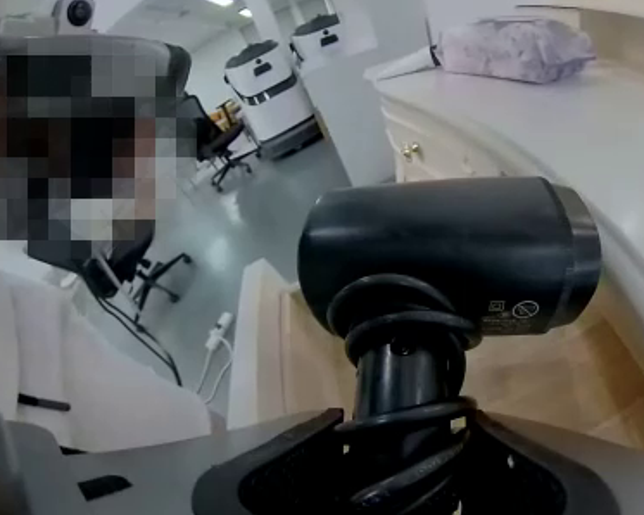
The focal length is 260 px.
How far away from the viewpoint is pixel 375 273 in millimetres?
94

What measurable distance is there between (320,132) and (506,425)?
2566 mm

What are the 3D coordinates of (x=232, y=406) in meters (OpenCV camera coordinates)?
(-0.058, 0.086, 0.144)

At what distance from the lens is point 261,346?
6.71 inches

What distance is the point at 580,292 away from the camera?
6.7cm

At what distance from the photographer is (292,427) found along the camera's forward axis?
0.084 meters

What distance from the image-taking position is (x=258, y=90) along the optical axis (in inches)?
84.69

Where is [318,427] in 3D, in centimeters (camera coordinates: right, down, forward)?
(-0.4, 6.0, 8.3)

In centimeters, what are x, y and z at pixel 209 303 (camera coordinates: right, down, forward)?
(-63.6, 24.4, 147.4)

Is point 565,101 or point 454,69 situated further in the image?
point 454,69

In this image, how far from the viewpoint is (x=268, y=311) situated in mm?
196

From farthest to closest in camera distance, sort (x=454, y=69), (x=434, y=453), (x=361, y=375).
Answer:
(x=454, y=69)
(x=361, y=375)
(x=434, y=453)

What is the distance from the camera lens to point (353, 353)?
0.096m

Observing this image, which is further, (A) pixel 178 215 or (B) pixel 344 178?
(A) pixel 178 215

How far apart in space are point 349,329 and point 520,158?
14.8 cm

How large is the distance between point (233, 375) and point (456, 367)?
135mm

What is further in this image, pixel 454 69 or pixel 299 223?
pixel 299 223

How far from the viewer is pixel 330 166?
6.263 ft

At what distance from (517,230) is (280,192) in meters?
1.981

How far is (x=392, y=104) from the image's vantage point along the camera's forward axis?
0.364 metres

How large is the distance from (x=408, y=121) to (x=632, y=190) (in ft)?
1.061

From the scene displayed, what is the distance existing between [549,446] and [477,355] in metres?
0.154

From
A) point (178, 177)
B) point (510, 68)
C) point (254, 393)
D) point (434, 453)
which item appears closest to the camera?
point (434, 453)
